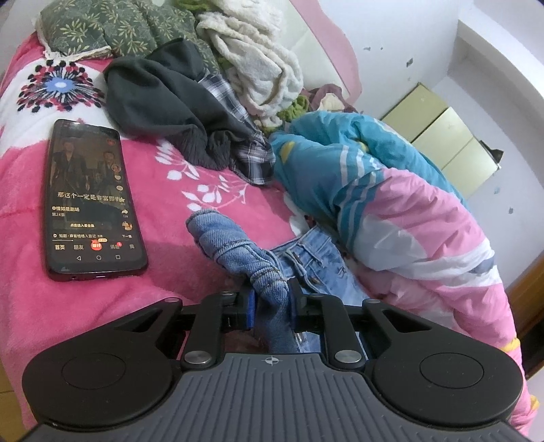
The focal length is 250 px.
From the phone at (92, 200), how far is the pink bed at (85, 306)?
(a) 8 centimeters
(b) 4 centimeters
(a) 8 centimeters

Estimate how far the point at (79, 108) lies from the point at (190, 32) in the physical scene.
(a) 40 centimeters
(b) 65 centimeters
(a) 40 centimeters

camera to the pink bed at (85, 306) distance pls
(a) 23 centimeters
(b) 11 centimeters
(b) 11 centimeters

